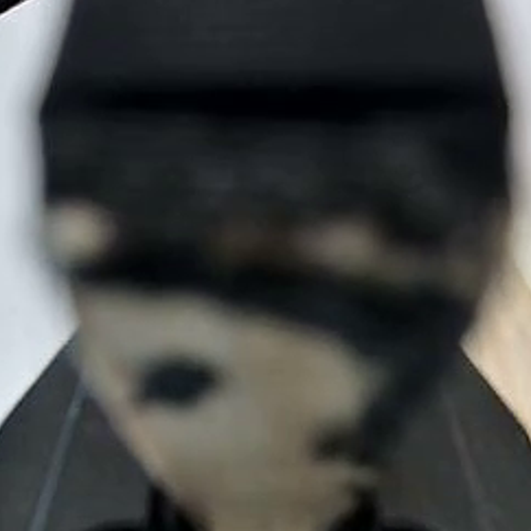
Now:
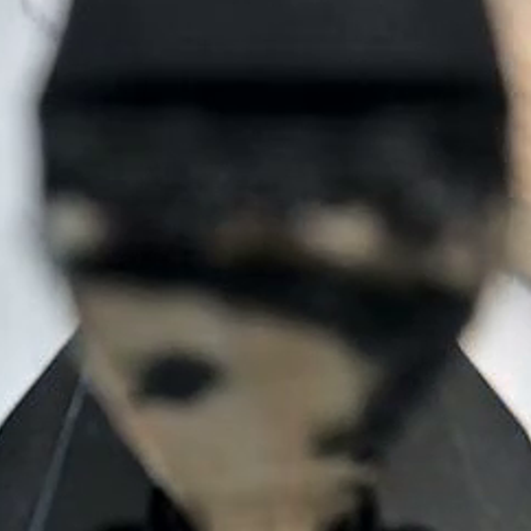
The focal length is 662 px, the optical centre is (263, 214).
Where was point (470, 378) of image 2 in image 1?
on the gripper
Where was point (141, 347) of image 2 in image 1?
on the gripper
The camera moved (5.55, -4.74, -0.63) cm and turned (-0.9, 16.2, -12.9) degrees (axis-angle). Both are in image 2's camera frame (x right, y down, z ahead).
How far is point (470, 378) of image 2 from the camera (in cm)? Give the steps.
Match in image 1: it moves with the camera, so can't triangulate
Estimated depth ≈ 7.0 cm
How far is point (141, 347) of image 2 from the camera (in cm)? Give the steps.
Match in image 1: it moves with the camera, so can't triangulate
Estimated depth ≈ 4.2 cm
